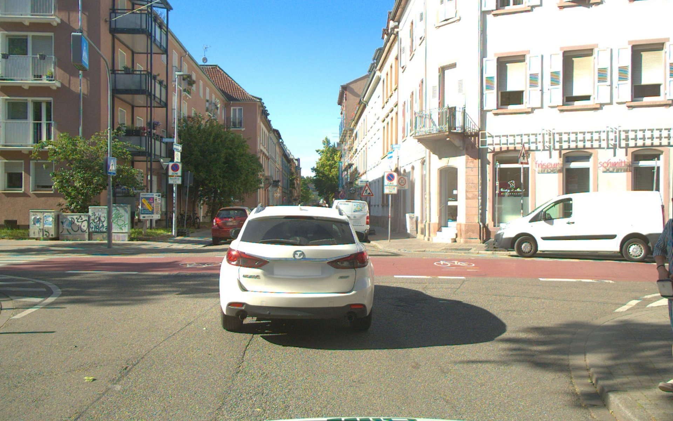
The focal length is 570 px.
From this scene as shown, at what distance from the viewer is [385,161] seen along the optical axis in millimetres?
40685

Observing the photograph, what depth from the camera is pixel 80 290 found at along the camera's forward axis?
31.3 ft

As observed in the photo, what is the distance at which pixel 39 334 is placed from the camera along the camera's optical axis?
6.42 metres

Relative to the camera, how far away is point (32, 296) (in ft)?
29.2

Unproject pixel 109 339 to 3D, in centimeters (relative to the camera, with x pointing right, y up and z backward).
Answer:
(-258, -140, -628)

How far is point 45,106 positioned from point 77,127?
1.92 m

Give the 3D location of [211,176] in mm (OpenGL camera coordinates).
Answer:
(-8093, 1783, -35049)

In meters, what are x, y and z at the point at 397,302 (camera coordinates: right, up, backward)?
(0.88, -1.43, -8.97)

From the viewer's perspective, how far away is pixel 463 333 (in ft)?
22.1

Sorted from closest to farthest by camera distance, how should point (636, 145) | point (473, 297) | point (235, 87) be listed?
1. point (473, 297)
2. point (636, 145)
3. point (235, 87)

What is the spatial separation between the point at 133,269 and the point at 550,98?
53.9 feet

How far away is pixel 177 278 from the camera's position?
1133cm

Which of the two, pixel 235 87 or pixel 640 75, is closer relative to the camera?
pixel 640 75

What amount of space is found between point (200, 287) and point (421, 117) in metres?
18.5

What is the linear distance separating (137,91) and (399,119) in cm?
1452

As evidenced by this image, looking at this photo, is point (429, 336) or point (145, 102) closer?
point (429, 336)

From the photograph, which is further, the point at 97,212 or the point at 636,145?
the point at 97,212

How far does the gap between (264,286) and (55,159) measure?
20008 millimetres

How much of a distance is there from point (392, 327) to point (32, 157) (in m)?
20.2

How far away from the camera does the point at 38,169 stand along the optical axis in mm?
26319

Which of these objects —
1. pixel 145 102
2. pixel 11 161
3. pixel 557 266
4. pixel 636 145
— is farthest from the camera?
pixel 145 102

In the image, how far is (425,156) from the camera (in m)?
26.0

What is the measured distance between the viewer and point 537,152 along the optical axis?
22.0 meters
